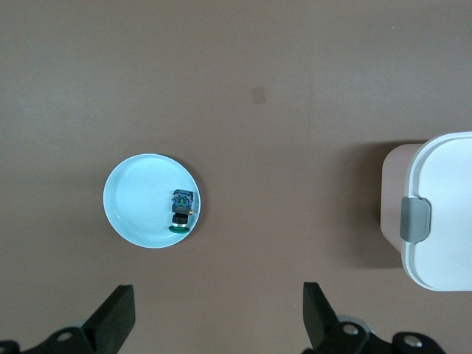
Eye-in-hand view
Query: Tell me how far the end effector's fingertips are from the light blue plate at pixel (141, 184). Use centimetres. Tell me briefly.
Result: roughly 42.8 cm
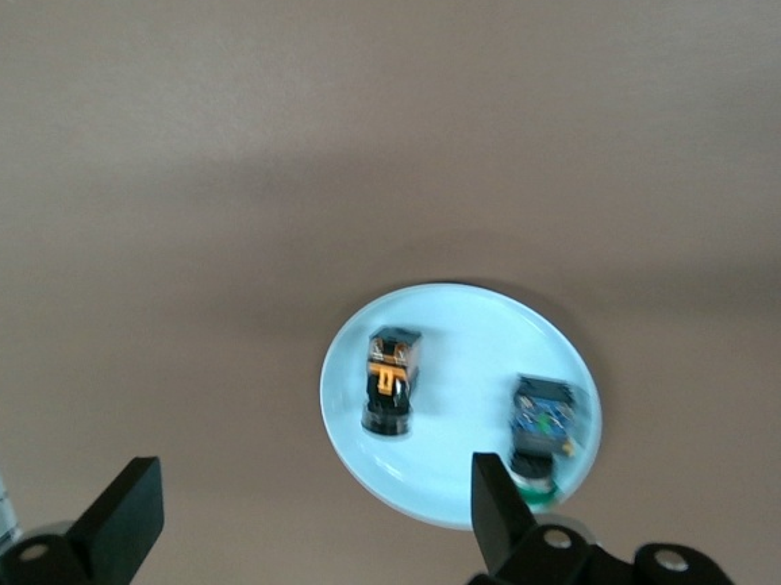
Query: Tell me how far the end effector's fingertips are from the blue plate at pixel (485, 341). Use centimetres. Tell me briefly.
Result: roughly 20.8 cm
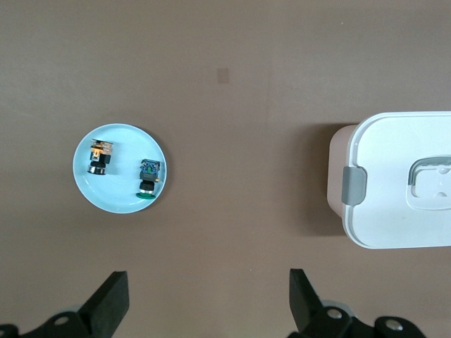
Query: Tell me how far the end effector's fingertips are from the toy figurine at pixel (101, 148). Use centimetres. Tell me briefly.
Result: roughly 44.1 cm
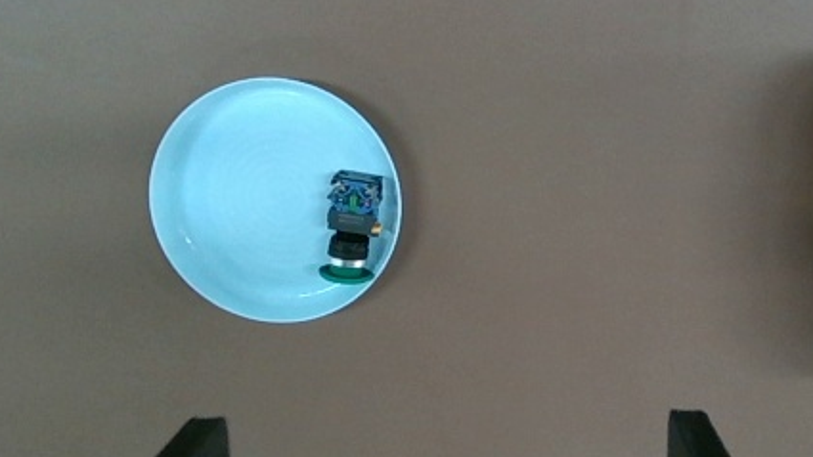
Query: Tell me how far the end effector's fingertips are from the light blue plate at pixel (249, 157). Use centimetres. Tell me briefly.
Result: roughly 42.8 cm
